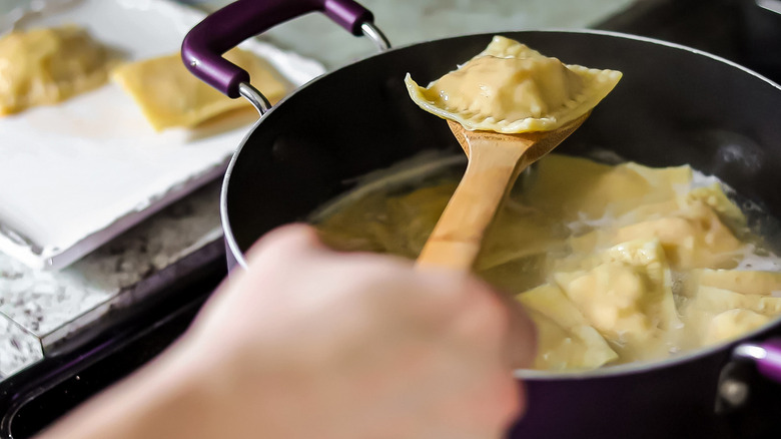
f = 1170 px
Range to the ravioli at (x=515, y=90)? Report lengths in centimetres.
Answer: 46.8 cm
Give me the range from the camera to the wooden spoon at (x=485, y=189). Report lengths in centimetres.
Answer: 43.7 cm
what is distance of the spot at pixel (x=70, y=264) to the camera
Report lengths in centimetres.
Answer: 51.4 cm
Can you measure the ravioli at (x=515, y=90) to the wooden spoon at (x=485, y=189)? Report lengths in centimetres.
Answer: 5.3 cm
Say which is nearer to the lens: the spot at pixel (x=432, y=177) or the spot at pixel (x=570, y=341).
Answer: the spot at pixel (x=570, y=341)
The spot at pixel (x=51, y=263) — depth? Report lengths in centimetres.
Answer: 50.1 cm
